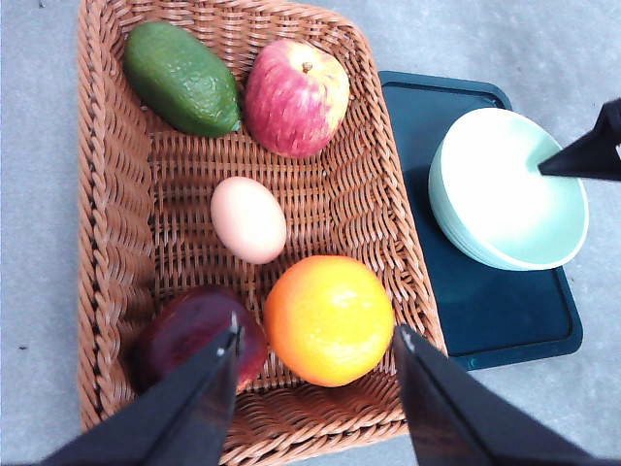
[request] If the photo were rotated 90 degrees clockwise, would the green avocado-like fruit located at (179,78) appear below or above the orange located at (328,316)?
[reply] above
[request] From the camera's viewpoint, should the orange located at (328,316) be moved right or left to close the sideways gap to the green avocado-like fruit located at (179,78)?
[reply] left
